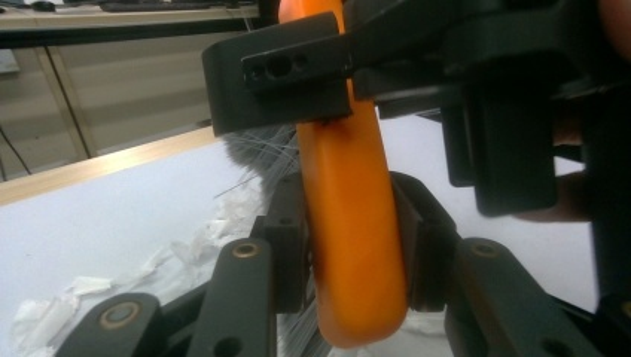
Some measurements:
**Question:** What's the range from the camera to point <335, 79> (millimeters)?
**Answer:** Approx. 70 mm

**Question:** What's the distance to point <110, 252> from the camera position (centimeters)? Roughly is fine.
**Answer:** Approx. 24 cm

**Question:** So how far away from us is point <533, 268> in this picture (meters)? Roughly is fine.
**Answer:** Approx. 0.24 m

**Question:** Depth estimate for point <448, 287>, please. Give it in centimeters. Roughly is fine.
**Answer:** Approx. 8 cm

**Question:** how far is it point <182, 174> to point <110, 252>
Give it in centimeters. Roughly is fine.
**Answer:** Approx. 12 cm

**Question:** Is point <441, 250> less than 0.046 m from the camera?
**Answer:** No

